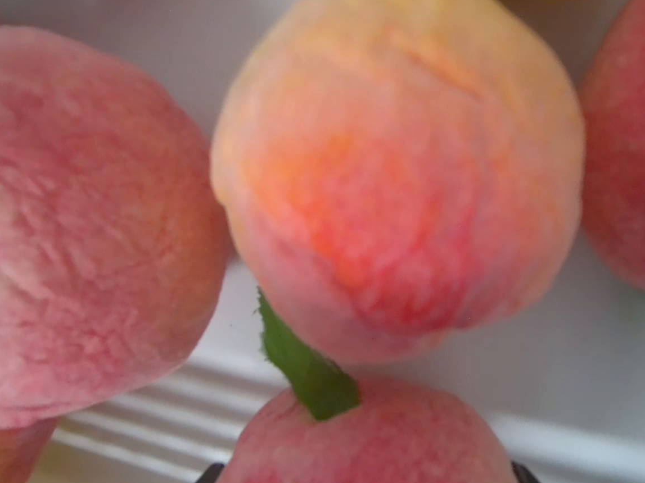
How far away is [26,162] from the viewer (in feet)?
0.216

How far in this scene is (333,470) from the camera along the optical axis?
63 mm

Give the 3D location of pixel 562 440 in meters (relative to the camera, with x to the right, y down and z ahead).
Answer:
(0.070, 0.054, 0.101)

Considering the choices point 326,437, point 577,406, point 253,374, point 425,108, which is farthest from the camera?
point 253,374

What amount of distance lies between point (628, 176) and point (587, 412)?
7.5 cm

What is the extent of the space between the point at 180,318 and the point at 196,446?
7.6 cm

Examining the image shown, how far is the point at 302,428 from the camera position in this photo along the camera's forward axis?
72mm

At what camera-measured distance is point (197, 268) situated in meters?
0.084

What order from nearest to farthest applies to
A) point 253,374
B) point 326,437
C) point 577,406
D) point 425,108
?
1. point 425,108
2. point 326,437
3. point 577,406
4. point 253,374

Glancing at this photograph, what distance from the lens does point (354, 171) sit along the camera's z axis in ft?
0.158

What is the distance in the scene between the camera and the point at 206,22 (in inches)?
4.39

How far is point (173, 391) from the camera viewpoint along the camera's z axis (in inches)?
5.35

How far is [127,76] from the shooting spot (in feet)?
0.275

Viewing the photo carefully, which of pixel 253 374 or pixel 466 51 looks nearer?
pixel 466 51

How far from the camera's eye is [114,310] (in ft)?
0.235

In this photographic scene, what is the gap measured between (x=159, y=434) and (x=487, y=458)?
0.118m

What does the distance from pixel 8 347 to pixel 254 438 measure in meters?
0.043

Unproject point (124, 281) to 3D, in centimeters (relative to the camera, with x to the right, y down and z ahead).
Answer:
(-3.5, 0.7, 7.2)

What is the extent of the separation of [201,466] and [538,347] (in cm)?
12.0

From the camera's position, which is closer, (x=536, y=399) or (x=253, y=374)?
(x=536, y=399)

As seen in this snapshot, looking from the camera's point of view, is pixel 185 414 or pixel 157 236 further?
pixel 185 414

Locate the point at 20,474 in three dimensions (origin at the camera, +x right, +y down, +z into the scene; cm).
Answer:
(-9.1, 6.7, 12.3)
